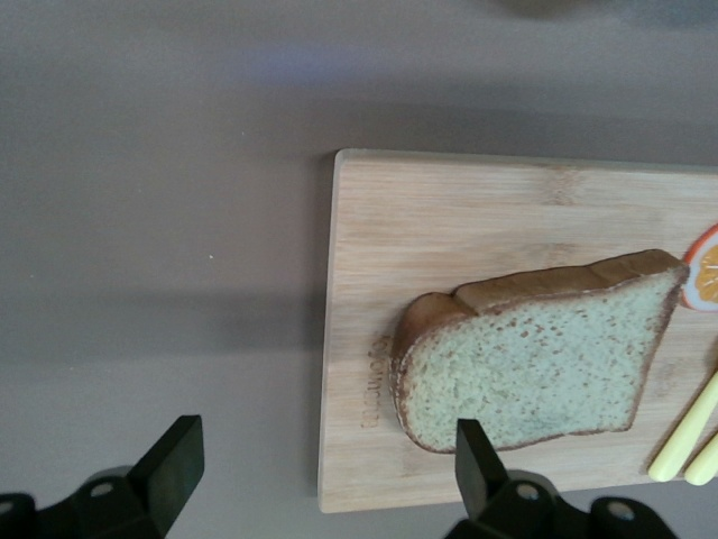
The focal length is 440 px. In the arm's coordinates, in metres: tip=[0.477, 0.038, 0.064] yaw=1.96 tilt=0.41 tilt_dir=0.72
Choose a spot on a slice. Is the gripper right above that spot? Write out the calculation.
Slice: at (542, 354)
Going straight down, the gripper lands at: (321, 330)
Error right in the image: about 0.109 m
Error up in the image: about -0.012 m
Image right, in the arm's axes = (cos(yaw), sin(yaw)) = (cos(1.96), sin(1.96)) = (-0.379, 0.925)
Image up, in the arm's axes = (-sin(yaw), cos(yaw)) = (-0.925, -0.379)
Move = error right * image right + error up * image up = 0.109 * (-0.379, 0.925) + (-0.012) * (-0.925, -0.379) = (-0.030, 0.105) m
Target = tip + move = (0.477, 0.038) + (-0.030, 0.105) = (0.447, 0.143) m
Distance to move = sqrt((-0.030)^2 + 0.105^2) = 0.109 m
Lined up (within 0.02 m)? 0.109 >= 0.02, so no
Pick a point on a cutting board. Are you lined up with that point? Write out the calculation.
Cutting board: at (424, 221)
Going straight down, the gripper lands at: (321, 330)
Error right in the image: about 0.048 m
Error up in the image: about 0.058 m
Image right, in the arm's axes = (cos(yaw), sin(yaw)) = (cos(1.96), sin(1.96)) = (-0.379, 0.925)
Image up, in the arm's axes = (-sin(yaw), cos(yaw)) = (-0.925, -0.379)
Move = error right * image right + error up * image up = 0.048 * (-0.379, 0.925) + 0.058 * (-0.925, -0.379) = (-0.072, 0.022) m
Target = tip + move = (0.477, 0.038) + (-0.072, 0.022) = (0.405, 0.060) m
Distance to move = sqrt((-0.072)^2 + 0.022^2) = 0.075 m
Lined up (within 0.02 m)? 0.075 >= 0.02, so no
